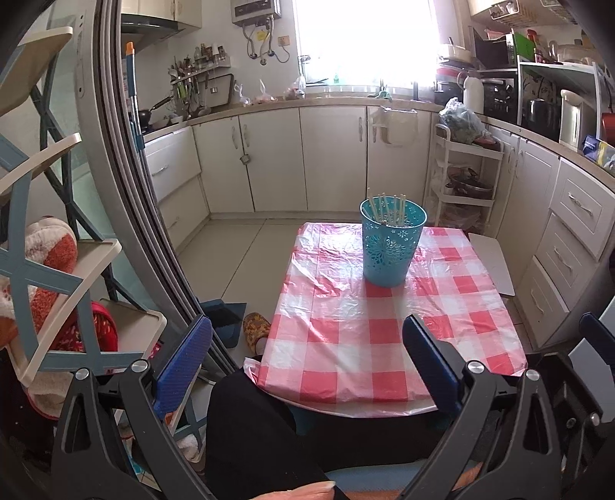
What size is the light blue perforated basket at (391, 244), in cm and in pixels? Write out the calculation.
Real span ~ 19.5 cm
Edges: (392, 195), (397, 286)
Span in the image = sqrt((397 - 392)**2 + (286 - 195)**2) = 91 px
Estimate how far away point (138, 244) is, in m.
0.35
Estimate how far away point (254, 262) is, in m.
1.29
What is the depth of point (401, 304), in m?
0.44
